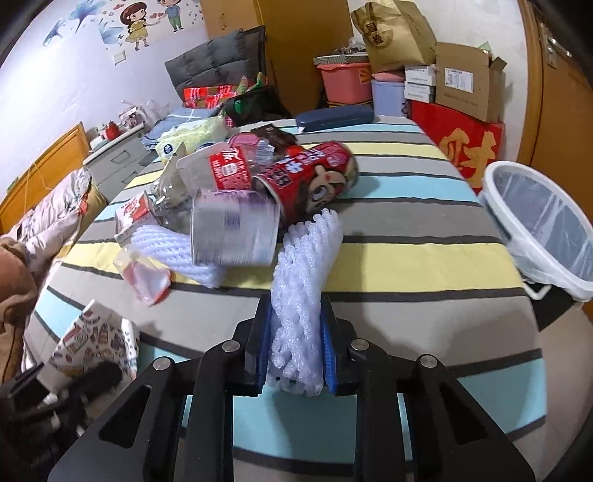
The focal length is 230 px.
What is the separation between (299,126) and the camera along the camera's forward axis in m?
0.352

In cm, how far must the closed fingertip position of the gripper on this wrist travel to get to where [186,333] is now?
7.7

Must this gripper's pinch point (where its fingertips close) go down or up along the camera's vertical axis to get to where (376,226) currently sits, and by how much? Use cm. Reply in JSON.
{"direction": "up", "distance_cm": 5.3}

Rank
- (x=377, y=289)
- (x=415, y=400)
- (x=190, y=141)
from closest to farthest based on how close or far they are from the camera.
(x=415, y=400) → (x=377, y=289) → (x=190, y=141)

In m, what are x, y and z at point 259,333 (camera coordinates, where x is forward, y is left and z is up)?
(0.081, 0.012, -0.033)

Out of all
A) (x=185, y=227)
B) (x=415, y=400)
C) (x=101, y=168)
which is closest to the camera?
(x=415, y=400)

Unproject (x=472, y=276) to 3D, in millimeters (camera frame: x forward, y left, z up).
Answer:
(125, -130, -22)

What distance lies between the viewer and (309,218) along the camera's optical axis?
0.180 metres

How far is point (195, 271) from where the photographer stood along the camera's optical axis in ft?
0.490

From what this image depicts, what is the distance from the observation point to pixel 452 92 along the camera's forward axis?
50.7 centimetres

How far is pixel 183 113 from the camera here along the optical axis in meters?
0.780

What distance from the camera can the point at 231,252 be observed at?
0.136 meters

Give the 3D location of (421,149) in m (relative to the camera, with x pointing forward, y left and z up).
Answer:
(0.266, -0.185, 0.137)

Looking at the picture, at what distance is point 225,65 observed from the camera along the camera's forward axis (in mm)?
634

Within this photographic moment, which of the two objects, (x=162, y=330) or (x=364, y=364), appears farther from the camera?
(x=162, y=330)

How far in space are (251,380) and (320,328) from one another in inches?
1.50

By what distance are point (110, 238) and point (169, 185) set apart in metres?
0.135

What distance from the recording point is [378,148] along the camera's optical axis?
0.278 metres

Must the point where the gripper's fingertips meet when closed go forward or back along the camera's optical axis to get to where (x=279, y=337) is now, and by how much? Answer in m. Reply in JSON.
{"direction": "back", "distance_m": 0.041}

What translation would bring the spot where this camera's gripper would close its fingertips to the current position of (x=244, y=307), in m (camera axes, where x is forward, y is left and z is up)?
(0.018, 0.032, -0.004)

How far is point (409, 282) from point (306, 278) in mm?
77

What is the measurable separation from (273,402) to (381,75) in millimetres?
1067

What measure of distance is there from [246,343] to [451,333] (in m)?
0.117

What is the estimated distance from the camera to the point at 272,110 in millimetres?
826

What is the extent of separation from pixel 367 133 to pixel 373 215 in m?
0.212

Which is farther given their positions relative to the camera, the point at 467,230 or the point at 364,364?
the point at 467,230
